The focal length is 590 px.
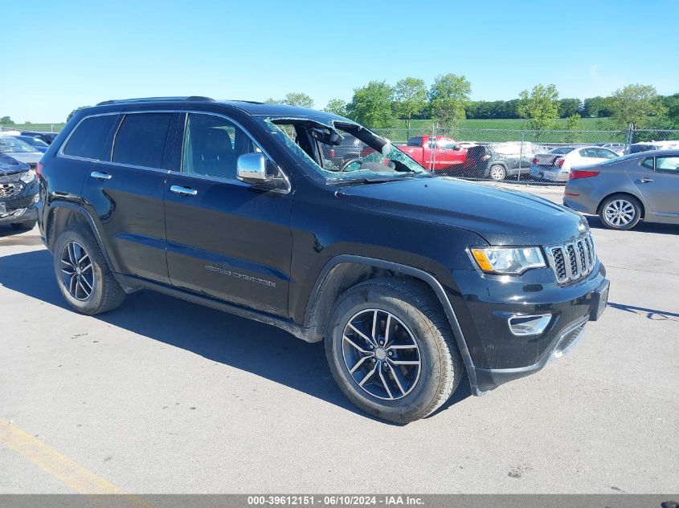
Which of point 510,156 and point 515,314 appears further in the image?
point 510,156

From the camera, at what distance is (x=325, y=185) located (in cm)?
371

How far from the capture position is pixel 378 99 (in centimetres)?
6706

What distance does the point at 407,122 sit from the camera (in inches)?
2694

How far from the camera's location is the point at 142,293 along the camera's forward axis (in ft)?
20.1

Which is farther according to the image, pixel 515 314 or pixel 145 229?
pixel 145 229

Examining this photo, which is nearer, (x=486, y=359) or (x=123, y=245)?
(x=486, y=359)

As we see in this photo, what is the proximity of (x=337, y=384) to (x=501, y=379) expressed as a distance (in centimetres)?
111

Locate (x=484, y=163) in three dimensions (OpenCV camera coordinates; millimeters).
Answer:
(5149, -3232, 20859)

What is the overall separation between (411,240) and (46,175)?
3.82m

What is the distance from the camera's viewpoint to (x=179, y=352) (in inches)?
180

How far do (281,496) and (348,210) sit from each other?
1633 mm

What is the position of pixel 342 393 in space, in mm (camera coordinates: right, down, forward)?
(21, 925, 3877)

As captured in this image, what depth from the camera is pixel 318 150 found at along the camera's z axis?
4.90 metres

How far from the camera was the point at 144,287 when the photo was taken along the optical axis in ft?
15.8

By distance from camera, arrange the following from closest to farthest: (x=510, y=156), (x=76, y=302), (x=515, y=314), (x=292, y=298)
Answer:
(x=515, y=314), (x=292, y=298), (x=76, y=302), (x=510, y=156)

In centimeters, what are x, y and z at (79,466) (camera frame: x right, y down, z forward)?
(-135, 111, 304)

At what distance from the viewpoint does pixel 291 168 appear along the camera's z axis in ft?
12.6

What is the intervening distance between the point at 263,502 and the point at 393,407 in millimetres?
1007

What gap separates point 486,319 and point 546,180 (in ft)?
59.6

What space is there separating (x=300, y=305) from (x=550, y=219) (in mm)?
1636

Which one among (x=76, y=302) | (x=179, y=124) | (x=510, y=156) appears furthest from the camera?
(x=510, y=156)

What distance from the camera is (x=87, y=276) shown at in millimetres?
5246
